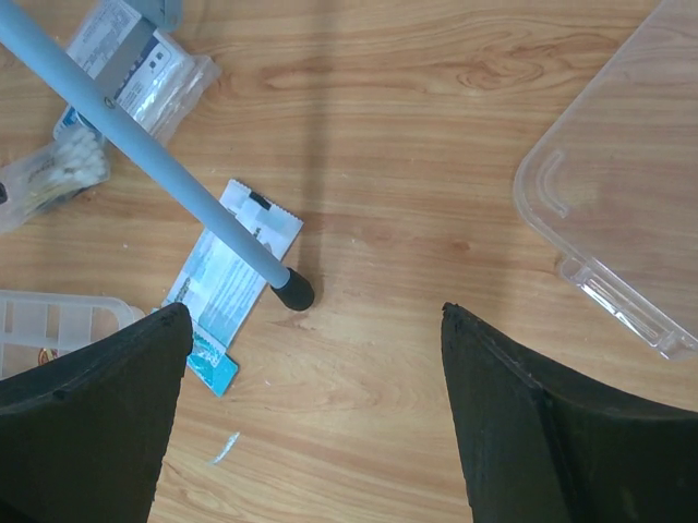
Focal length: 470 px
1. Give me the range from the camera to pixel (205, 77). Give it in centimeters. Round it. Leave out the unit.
30
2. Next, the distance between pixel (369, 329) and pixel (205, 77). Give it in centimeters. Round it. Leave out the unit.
19
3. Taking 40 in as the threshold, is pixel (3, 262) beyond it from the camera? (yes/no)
No
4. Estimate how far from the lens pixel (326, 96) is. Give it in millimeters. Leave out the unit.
296
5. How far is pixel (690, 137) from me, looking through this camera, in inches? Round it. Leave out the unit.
9
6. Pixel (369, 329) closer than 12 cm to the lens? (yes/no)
No
